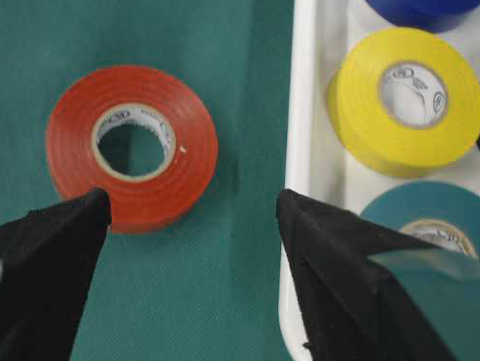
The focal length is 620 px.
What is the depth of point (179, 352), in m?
0.26
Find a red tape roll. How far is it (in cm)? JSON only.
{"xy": [71, 147], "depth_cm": 26.4}
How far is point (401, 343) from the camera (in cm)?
8.1
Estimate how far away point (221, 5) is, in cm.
32.0
